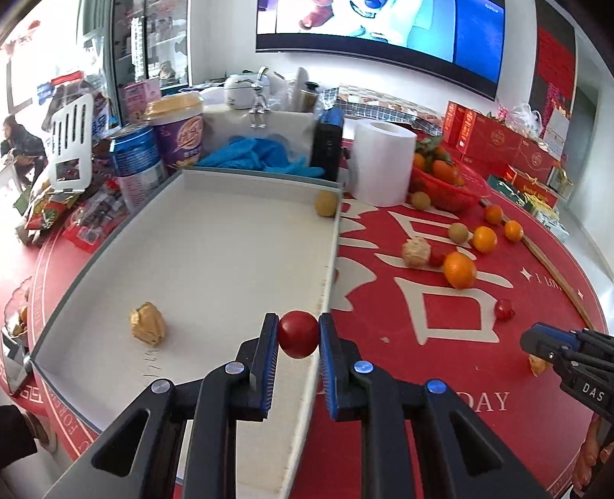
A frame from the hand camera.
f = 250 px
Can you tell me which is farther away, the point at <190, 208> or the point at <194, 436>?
point at <190, 208>
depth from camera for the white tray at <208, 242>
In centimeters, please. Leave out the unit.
22.9
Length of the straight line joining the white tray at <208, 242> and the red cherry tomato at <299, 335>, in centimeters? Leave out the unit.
16.3
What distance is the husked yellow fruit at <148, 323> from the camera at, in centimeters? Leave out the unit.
13.4
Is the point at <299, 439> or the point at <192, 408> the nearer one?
point at <192, 408>
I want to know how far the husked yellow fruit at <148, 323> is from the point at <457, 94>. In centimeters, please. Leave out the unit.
216.1
